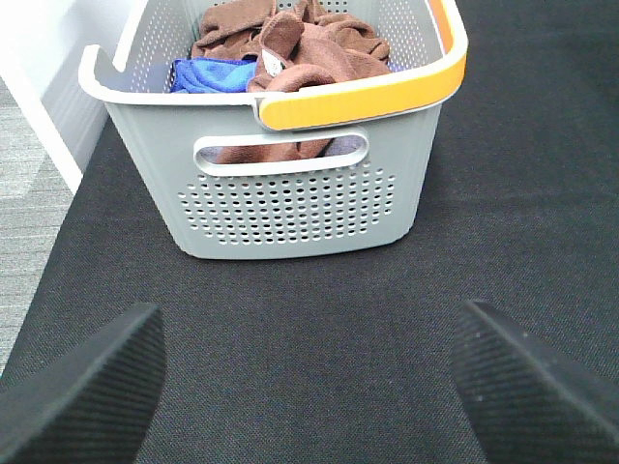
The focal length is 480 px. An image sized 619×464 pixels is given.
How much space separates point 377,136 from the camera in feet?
1.10

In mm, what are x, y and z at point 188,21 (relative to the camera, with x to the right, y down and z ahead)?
(-147, -233, 592)

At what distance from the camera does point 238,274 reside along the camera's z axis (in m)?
0.44

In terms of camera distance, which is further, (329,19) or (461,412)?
(329,19)

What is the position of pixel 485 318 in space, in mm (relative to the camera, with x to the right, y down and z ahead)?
(39, 24, 105)

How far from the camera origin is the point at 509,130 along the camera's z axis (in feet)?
1.79

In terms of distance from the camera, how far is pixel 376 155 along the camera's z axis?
13.80 inches

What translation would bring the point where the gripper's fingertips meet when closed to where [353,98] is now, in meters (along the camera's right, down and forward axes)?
(0.029, -0.103, 0.179)

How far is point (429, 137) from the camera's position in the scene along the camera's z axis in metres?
0.36

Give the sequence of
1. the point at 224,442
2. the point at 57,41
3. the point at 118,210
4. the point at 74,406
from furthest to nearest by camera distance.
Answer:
the point at 57,41, the point at 118,210, the point at 224,442, the point at 74,406

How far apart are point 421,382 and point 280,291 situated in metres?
0.14

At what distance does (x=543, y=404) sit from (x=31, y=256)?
143.2 cm

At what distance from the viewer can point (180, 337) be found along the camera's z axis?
0.40 metres

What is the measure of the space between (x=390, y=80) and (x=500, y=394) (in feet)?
0.77

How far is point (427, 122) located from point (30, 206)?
1.39 meters

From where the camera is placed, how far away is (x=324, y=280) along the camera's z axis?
42.8 centimetres

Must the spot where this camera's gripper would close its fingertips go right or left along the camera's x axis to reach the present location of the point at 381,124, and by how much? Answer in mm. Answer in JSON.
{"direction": "right", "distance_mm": 51}

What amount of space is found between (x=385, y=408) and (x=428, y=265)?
0.14 metres

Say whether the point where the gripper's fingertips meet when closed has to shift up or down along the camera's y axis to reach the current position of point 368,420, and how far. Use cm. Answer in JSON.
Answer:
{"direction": "down", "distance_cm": 12.0}

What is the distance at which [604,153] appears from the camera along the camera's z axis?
0.51m

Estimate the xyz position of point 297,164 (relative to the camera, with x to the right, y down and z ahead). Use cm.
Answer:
(-0.8, -3.3, 34.6)

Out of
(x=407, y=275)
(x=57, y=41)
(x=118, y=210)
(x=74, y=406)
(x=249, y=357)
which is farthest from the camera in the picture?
(x=57, y=41)

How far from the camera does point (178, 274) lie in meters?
0.44

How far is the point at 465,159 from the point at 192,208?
0.30 m

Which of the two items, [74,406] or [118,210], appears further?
[118,210]

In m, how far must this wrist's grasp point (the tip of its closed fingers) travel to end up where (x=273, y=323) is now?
0.29

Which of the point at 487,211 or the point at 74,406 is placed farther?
the point at 487,211
